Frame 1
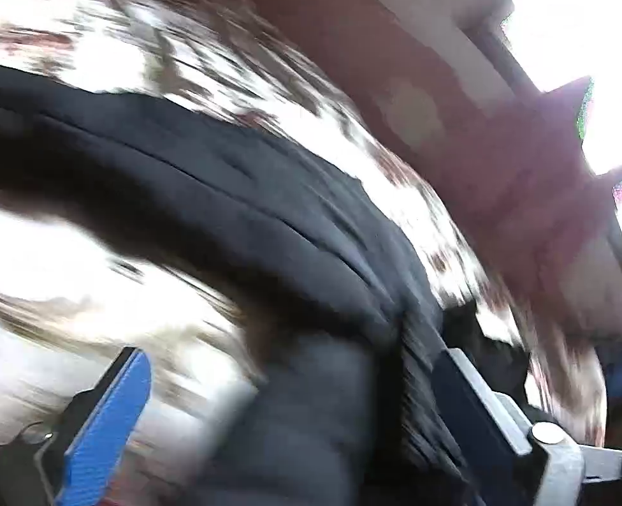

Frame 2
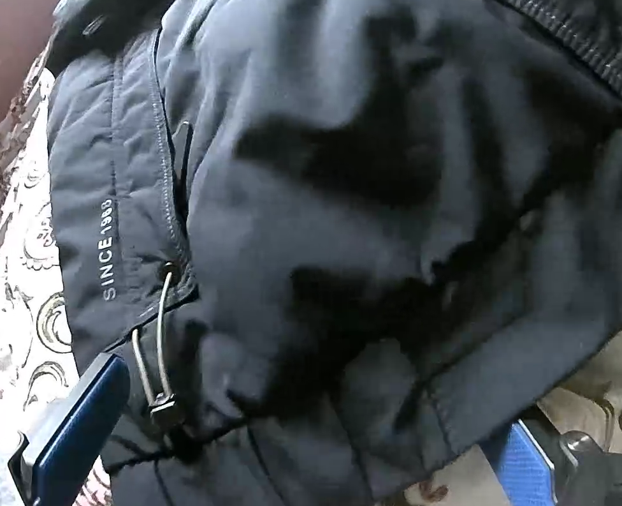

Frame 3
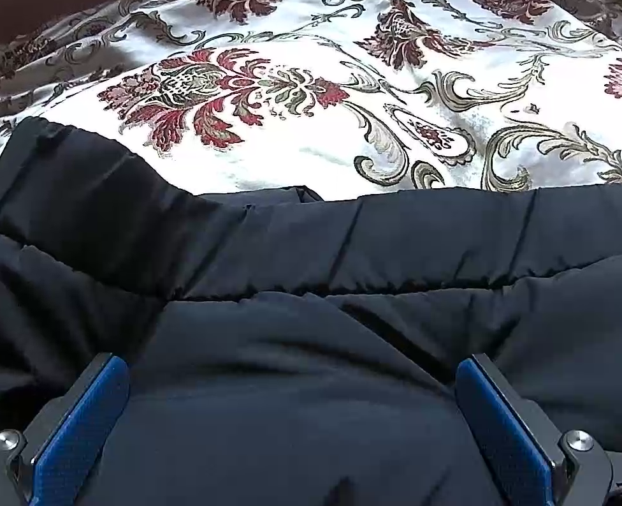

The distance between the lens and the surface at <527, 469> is 2.6in.
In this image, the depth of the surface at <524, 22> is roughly 18.2in.
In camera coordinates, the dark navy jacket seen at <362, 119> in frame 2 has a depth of 4.0in.
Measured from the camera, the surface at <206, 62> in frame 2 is 5.8in away.
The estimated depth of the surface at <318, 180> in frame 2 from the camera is 4.2in.
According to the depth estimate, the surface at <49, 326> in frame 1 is 4.0in from the camera.
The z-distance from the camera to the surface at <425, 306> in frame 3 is 5.0in.
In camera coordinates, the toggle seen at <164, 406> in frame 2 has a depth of 4.6in.
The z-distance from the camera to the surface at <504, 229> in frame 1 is 47.1in.
